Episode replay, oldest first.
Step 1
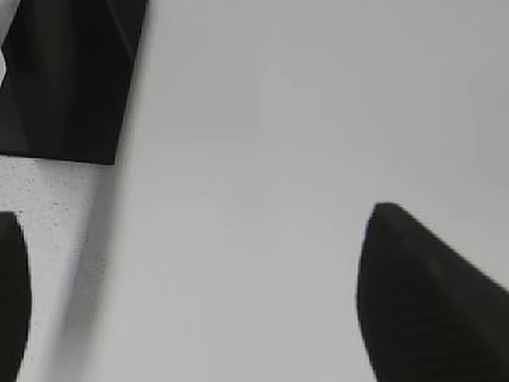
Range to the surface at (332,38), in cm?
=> approximately 47.1 cm
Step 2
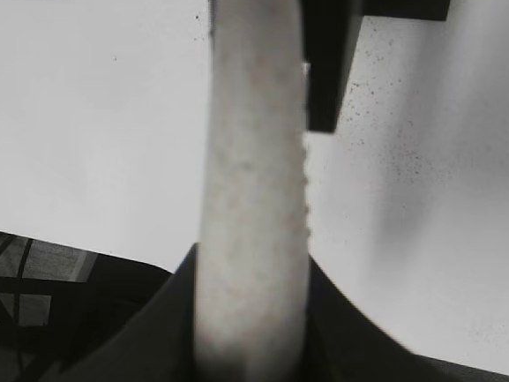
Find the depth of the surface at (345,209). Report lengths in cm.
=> approximately 22.2 cm
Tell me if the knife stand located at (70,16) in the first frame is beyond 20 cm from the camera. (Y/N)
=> Y
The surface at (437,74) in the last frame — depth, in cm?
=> approximately 17.6 cm
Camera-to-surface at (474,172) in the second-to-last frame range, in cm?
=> approximately 42.0 cm
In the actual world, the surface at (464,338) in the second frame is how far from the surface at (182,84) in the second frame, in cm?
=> approximately 20.8 cm
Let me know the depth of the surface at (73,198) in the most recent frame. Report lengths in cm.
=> approximately 26.6 cm
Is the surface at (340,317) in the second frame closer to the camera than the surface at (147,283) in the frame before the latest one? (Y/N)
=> Y
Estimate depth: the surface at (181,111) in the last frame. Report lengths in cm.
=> approximately 21.5 cm
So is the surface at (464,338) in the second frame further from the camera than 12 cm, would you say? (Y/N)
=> Y
